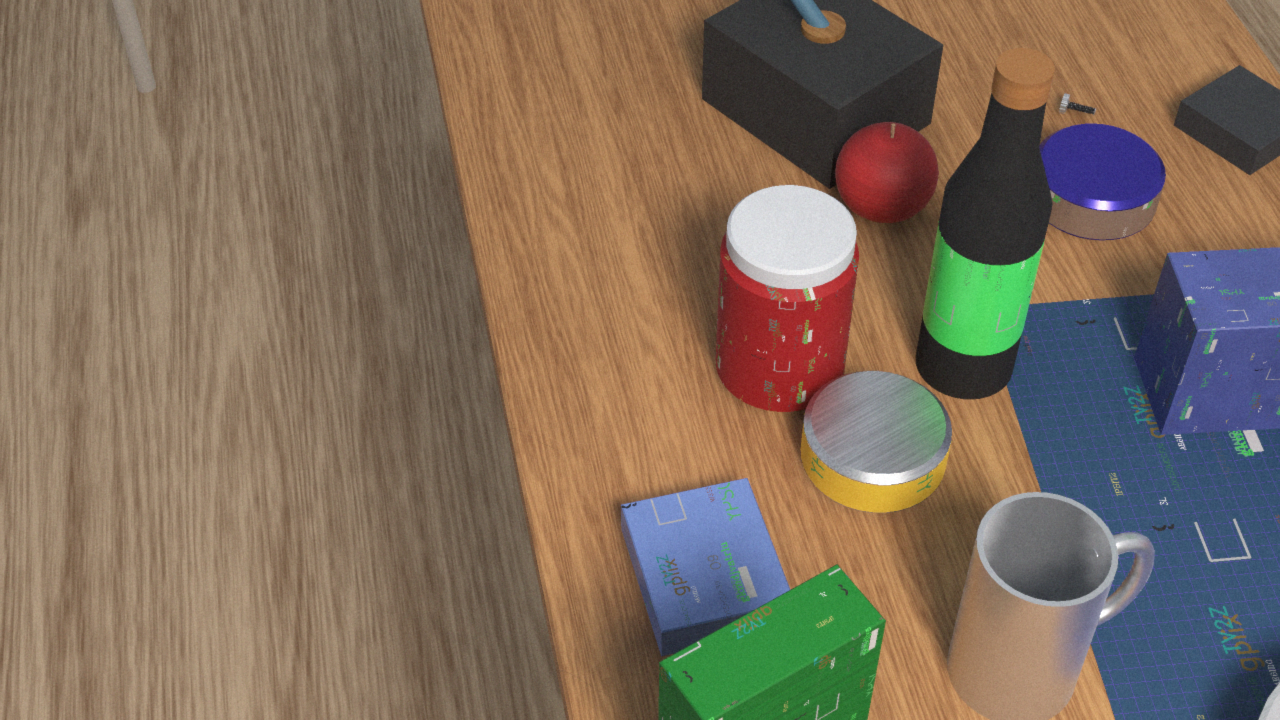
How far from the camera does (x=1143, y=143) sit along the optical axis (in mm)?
1140

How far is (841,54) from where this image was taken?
1.143m

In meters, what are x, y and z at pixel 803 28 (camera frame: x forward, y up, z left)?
(1.154, 0.224, -0.110)

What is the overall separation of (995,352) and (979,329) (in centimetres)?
2.5

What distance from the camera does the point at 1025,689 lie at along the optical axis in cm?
86.3

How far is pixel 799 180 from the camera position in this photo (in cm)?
116.9

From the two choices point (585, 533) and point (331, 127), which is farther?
point (331, 127)

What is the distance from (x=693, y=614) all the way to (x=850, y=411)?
16.1cm

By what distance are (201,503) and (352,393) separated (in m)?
0.236

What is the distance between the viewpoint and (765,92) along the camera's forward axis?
1.160 m

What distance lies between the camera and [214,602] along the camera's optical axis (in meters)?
1.947

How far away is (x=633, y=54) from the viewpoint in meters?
1.261

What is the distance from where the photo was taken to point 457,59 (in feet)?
4.127

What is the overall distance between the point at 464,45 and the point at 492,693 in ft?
2.776

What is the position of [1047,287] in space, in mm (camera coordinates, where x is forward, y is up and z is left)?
(1100, 47, -262)

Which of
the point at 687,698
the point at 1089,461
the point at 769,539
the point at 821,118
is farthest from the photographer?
the point at 821,118

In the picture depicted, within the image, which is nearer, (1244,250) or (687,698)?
(687,698)
